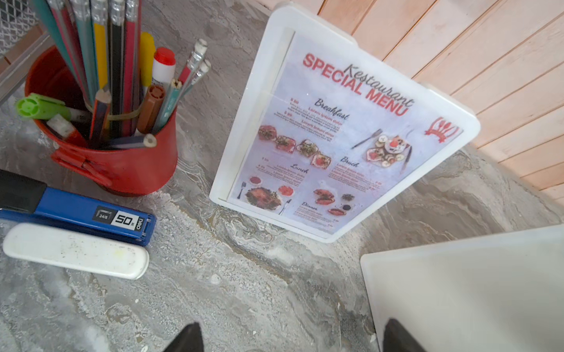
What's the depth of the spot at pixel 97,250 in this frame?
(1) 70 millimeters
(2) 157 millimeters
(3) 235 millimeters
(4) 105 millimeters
(3) 235 millimeters

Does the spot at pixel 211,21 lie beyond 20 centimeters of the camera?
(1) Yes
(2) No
(1) Yes

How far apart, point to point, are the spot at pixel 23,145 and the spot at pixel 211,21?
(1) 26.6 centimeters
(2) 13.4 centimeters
(1) 26.6 centimeters

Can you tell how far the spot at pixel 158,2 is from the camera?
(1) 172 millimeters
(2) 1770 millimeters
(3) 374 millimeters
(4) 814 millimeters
(3) 374 millimeters

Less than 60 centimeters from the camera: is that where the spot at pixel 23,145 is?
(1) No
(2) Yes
(2) Yes

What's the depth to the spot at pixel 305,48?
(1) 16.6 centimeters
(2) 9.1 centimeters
(1) 16.6 centimeters

